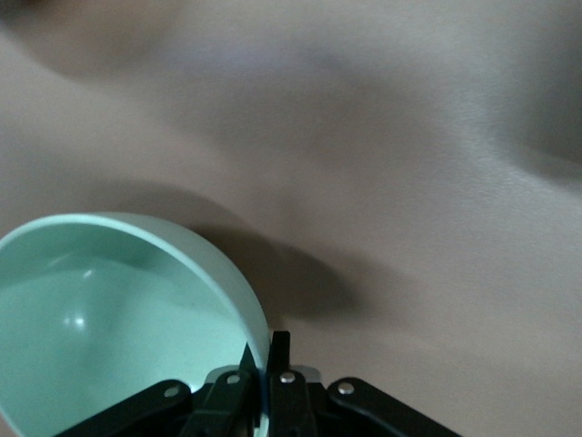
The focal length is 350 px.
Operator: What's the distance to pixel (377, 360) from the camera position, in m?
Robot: Around 0.176 m
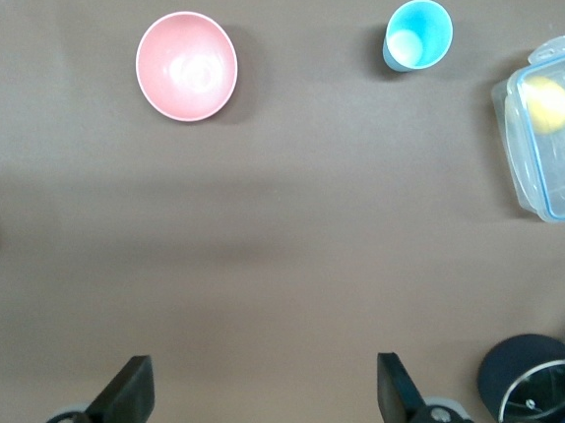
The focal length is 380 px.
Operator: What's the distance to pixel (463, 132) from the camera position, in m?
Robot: Around 0.534 m
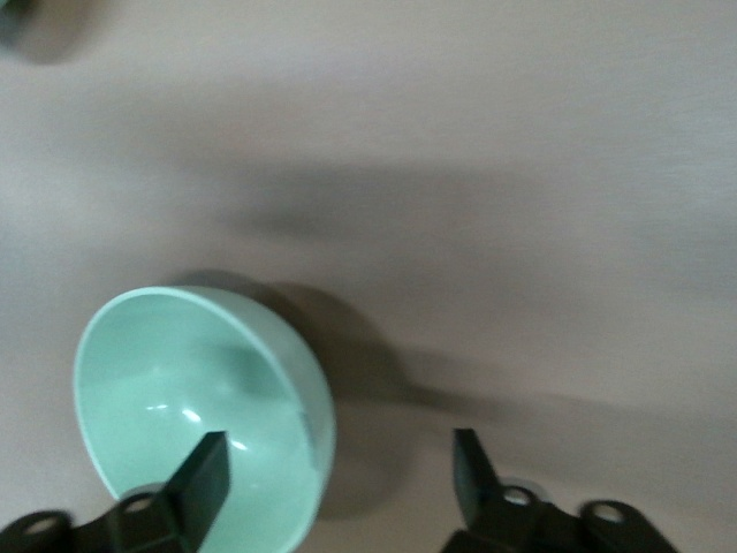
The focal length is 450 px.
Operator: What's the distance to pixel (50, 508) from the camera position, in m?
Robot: Around 0.356 m
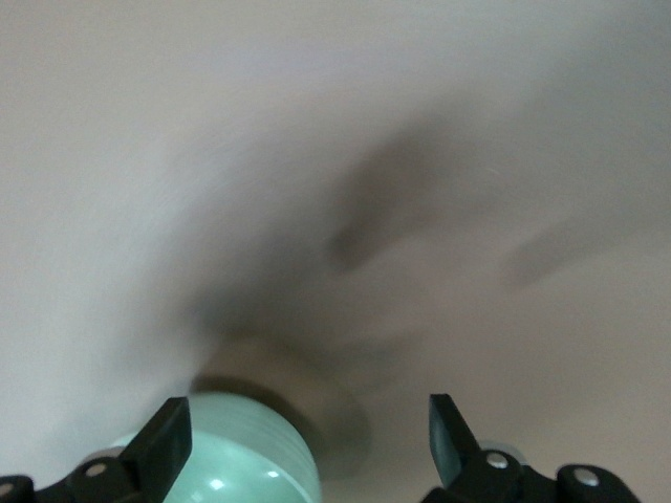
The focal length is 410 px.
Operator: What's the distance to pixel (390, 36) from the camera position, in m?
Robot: Around 0.165 m
